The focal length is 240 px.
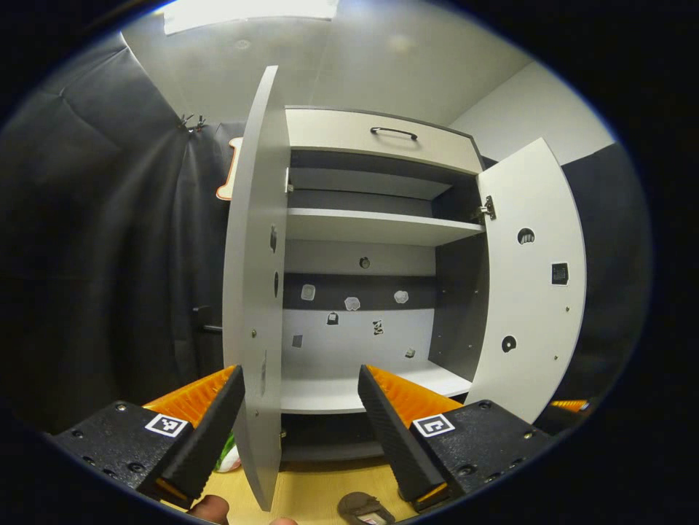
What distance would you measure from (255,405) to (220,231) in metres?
0.68

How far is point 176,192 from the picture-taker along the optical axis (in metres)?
0.64

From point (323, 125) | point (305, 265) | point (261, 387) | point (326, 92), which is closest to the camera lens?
point (261, 387)

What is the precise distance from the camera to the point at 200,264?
663 millimetres

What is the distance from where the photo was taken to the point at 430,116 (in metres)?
1.27

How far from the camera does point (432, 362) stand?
0.67m

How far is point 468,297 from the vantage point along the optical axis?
555mm

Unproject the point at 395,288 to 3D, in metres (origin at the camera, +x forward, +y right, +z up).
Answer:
(0.699, 0.141, -0.088)

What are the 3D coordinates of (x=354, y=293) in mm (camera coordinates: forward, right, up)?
(675, 17, -102)

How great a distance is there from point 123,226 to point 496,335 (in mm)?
966

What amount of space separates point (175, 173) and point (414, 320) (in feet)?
3.36

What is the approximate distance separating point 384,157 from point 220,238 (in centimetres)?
58.0

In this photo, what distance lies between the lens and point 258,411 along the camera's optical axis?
0.18 meters

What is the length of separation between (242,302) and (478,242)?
1.832 feet

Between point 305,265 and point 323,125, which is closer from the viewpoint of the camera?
point 323,125

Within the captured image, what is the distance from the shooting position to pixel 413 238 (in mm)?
608

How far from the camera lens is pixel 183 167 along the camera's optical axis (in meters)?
0.65

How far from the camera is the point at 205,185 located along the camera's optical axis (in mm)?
689

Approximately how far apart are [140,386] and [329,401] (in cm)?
54.9

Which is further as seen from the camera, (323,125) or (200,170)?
(200,170)

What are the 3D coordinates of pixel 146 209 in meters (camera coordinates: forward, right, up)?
(0.483, -0.594, 0.189)

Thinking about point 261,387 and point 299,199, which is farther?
point 299,199

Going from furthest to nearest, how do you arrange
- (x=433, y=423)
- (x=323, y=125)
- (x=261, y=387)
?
(x=323, y=125) > (x=261, y=387) > (x=433, y=423)
